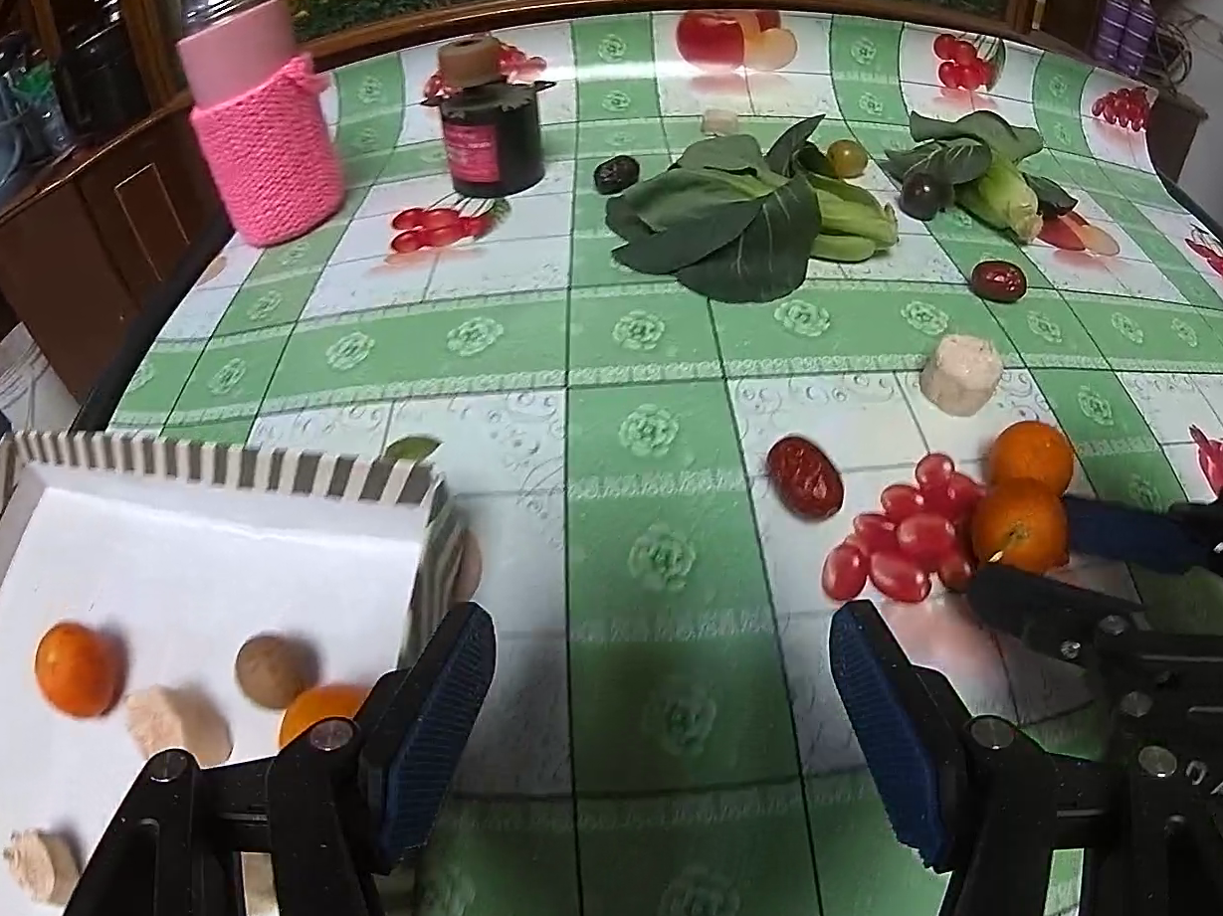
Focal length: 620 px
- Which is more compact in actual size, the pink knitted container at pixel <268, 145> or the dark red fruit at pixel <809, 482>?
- the dark red fruit
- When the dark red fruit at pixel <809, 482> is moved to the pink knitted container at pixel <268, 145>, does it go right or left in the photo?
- left
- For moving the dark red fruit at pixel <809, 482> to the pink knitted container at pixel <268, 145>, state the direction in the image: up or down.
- up
